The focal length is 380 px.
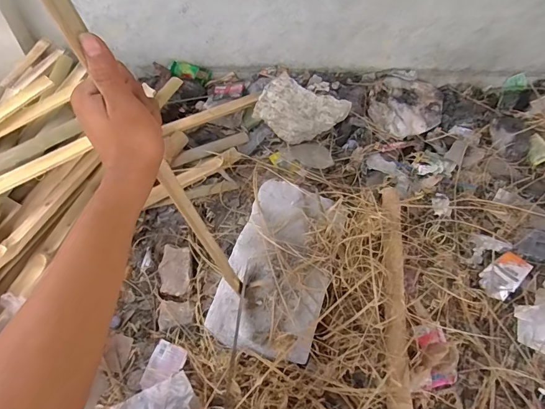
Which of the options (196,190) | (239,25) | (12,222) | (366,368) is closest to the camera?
(366,368)

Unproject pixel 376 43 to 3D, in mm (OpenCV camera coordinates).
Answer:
(287, -444, 1058)

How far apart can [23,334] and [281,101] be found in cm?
84.1

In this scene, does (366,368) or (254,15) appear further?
(254,15)

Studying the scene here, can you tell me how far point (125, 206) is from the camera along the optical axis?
0.330 m

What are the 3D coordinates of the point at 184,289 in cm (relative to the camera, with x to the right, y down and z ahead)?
(-18.0, 17.4, 79.0)

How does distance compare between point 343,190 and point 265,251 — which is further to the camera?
point 343,190

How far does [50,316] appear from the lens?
27.6 centimetres

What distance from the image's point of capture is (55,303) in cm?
28.0

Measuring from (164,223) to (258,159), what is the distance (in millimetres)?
288

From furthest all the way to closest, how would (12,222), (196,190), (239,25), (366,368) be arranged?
1. (239,25)
2. (196,190)
3. (12,222)
4. (366,368)

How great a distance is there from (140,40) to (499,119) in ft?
3.344

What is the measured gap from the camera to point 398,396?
656 mm

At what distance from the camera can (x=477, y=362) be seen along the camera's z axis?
742mm

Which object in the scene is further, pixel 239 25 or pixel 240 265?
pixel 239 25

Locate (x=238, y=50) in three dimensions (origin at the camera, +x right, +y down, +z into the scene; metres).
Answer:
(-0.095, -0.433, 1.082)

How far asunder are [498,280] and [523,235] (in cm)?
16.7

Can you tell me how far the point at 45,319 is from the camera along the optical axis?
0.900 feet

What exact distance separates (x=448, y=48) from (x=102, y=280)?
3.680 feet

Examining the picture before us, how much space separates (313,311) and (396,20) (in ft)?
2.574

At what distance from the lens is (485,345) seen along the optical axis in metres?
0.752

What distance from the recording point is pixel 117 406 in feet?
2.206

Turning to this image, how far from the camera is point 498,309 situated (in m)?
0.794
